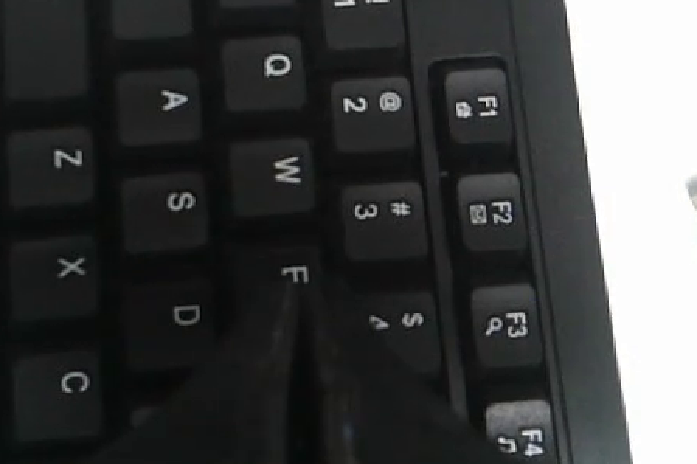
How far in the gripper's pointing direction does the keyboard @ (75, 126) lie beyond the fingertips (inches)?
About 1.1 in along the axis.
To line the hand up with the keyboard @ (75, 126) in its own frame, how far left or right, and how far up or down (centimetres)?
Move 4.0 cm left and 3.2 cm up.
